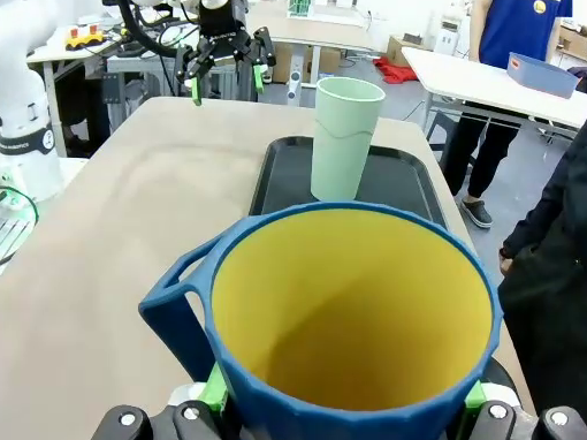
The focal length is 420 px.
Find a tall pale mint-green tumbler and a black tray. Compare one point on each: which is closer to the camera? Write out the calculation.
Tall pale mint-green tumbler: pixel (347, 101), depth ≈ 47.4 cm
Black tray: pixel (395, 180), depth ≈ 65.8 cm
Depths: 47.4 < 65.8
Closer: tall pale mint-green tumbler
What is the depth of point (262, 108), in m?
0.818
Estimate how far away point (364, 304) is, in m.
0.141
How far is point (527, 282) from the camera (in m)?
0.524
